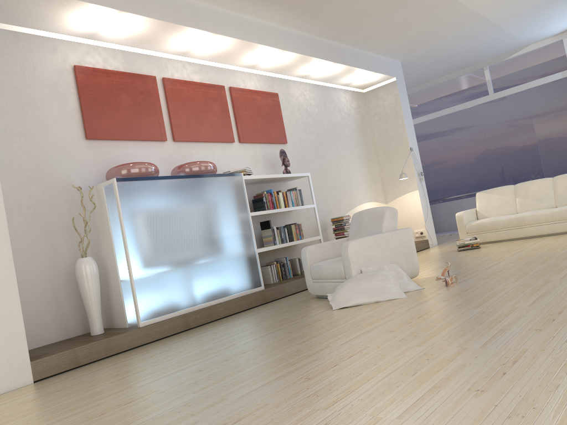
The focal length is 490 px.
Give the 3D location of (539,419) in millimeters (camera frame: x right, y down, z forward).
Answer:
(849, 689, 1631)

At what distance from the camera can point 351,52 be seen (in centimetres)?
809

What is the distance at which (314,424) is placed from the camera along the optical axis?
6.36ft

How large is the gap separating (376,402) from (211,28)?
4912 millimetres

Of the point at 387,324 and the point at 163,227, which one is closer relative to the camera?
the point at 387,324

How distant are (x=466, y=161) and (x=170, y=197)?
1258cm

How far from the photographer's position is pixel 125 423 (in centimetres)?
239

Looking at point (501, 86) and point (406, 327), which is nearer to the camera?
point (406, 327)

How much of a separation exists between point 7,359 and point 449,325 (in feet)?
10.3

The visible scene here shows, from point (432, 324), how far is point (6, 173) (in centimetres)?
389

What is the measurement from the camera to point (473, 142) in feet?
50.6

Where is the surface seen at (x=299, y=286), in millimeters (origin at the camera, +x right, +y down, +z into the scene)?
(198, 926, 6155)

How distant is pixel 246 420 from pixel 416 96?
447 inches

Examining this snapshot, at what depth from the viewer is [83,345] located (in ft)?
13.4

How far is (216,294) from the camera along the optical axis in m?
5.20

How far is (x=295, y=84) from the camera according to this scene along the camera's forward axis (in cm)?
800

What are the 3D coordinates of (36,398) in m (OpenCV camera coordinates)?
(-1.62, 1.22, 3.22)

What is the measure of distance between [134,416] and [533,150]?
15759 millimetres

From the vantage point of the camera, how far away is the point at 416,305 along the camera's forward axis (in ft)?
13.0

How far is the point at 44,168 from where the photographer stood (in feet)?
15.6

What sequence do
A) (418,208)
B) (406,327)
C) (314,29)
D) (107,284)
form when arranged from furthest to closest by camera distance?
(418,208) > (314,29) > (107,284) > (406,327)

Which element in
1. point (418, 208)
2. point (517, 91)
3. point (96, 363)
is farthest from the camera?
point (517, 91)

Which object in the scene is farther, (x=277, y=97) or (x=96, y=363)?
(x=277, y=97)
